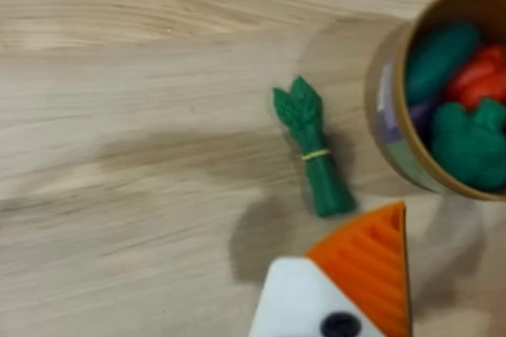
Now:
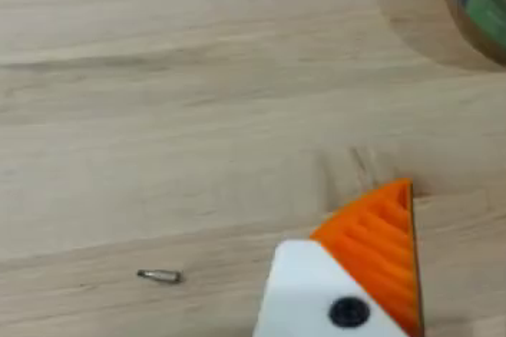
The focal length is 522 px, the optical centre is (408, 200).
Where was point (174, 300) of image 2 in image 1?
out of view
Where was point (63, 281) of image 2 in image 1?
out of view
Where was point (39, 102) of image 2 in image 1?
out of view
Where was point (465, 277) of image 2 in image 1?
out of view
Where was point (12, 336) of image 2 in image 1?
out of view
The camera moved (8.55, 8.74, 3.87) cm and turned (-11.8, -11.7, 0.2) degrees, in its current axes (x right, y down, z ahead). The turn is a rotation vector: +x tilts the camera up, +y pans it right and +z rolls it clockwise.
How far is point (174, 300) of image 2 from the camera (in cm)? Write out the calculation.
In image 1: out of view, so can't triangulate
Estimated depth ≈ 34.6 cm
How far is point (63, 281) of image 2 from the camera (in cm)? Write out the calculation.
In image 1: out of view, so can't triangulate
Estimated depth ≈ 33.9 cm
